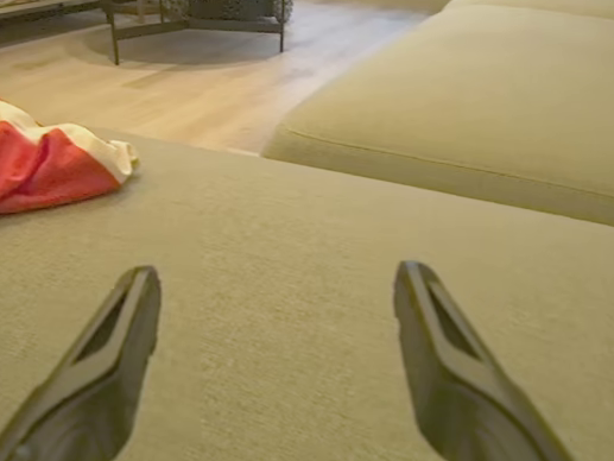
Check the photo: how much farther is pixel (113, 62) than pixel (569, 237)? around 73.4 in
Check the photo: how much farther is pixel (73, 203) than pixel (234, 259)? around 2.3 in
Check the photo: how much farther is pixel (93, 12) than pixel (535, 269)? around 108.7 in
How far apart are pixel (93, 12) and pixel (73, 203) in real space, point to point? around 122.8 in
